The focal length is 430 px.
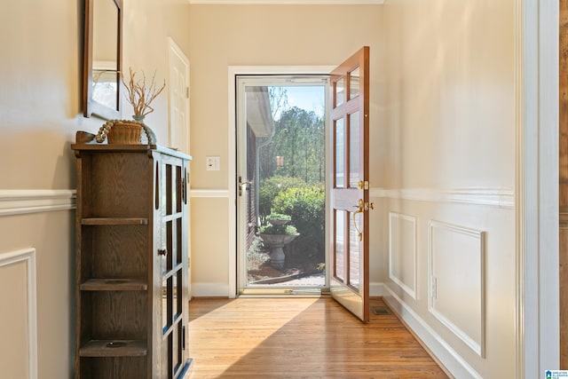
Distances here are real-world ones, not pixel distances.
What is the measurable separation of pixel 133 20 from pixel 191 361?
1946mm

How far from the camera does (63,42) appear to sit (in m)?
1.60

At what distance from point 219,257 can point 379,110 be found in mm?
1923

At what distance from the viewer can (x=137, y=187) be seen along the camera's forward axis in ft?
5.61

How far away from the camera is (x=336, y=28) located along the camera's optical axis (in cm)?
379

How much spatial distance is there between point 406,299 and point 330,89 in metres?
1.89

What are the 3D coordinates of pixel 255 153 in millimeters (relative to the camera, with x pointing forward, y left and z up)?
(3900, 264, 325)

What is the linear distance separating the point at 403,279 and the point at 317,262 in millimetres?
934

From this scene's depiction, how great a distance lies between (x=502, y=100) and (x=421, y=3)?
135cm

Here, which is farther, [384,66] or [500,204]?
[384,66]

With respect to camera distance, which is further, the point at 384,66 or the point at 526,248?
the point at 384,66

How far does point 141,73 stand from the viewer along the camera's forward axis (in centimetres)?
254

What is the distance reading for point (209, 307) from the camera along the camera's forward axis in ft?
11.5

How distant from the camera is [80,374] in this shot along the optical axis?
1.62 metres

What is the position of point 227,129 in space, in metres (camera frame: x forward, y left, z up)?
(3.78, 0.50, 0.53)

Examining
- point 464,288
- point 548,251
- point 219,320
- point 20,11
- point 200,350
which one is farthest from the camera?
point 219,320

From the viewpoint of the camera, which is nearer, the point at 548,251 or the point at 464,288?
the point at 548,251

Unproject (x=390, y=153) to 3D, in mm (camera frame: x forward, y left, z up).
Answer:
(3590, -893, 299)

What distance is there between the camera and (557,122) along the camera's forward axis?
5.27 feet

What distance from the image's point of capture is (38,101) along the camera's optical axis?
1439mm

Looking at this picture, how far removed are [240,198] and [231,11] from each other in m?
1.66

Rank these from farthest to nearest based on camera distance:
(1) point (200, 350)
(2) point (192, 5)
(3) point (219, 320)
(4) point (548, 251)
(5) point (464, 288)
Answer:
(2) point (192, 5), (3) point (219, 320), (1) point (200, 350), (5) point (464, 288), (4) point (548, 251)

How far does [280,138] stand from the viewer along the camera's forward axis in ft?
12.8
